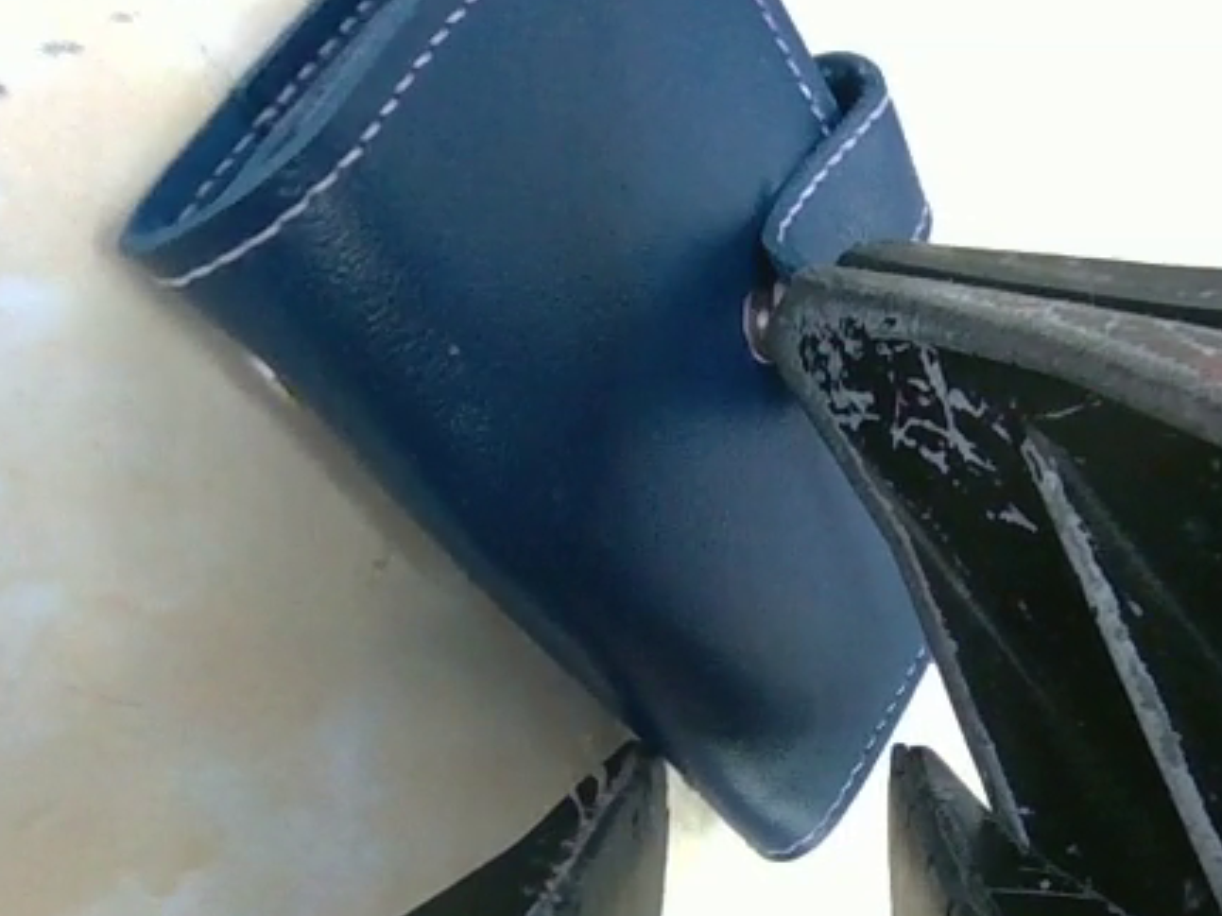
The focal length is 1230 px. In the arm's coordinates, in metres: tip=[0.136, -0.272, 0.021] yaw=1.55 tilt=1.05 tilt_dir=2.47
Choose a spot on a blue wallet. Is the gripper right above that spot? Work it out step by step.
Blue wallet: at (491, 214)
Going straight down, the gripper lands at: (765, 772)
Offset right in the image ≈ -0.042 m
Offset up in the image ≈ 0.058 m
Image right, in the arm's axes = (cos(yaw), sin(yaw)) = (cos(1.55), sin(1.55)) = (0.021, 1.000)
Image up, in the arm's axes = (-sin(yaw), cos(yaw)) = (-1.000, 0.021)
Move = offset right × image right + offset up × image up = -0.042 × (0.021, 1.000) + 0.058 × (-1.000, 0.021) = (-0.059, -0.041) m
Goal = tip + move = (0.136, -0.272) + (-0.059, -0.041) = (0.077, -0.313) m
Distance to move = √((-0.059)² + (-0.041)²) = 0.072 m
Lined up (within 0.02 m)? 0.072 ≥ 0.02, so no
